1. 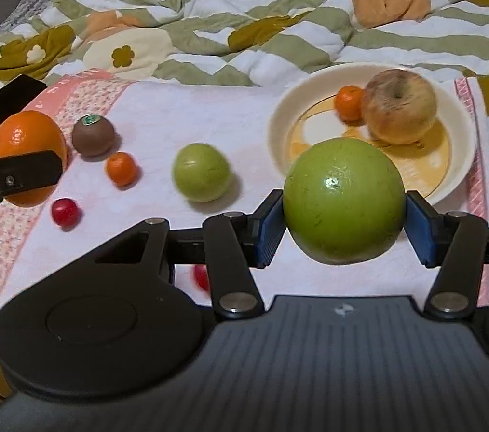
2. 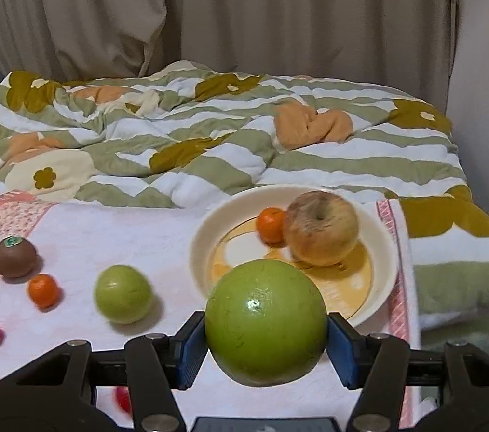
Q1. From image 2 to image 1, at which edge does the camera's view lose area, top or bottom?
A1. Top

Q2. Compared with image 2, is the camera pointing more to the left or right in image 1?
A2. Left

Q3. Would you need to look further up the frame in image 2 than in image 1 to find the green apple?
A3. No

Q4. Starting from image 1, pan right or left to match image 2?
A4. Right

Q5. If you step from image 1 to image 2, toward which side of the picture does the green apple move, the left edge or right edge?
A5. Left edge

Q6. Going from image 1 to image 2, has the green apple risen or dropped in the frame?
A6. Dropped

